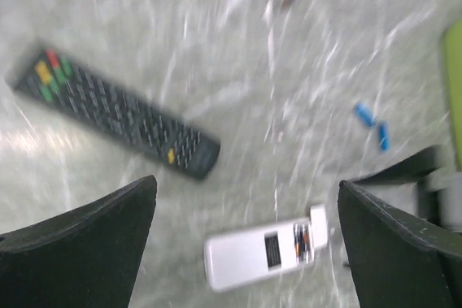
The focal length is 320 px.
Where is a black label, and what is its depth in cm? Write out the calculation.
Pixel: (272, 239)
Endpoints: (270, 233), (275, 266)
Size in the image = √((275 − 270)² + (266 − 233)²) = 33 px
Actual size ≈ 3.6 cm
Depth = focal length × actual size / size in the image = 320 × 3.6 / 33 = 34.9 cm
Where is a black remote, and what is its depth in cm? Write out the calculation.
Pixel: (54, 80)
Endpoints: (109, 135), (130, 92)
Size in the image = √((130 − 109)² + (135 − 92)²) = 48 px
Actual size ≈ 4.4 cm
Depth = focal length × actual size / size in the image = 320 × 4.4 / 48 = 29.3 cm
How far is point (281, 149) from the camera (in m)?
0.393
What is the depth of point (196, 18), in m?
0.359
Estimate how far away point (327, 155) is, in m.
0.427
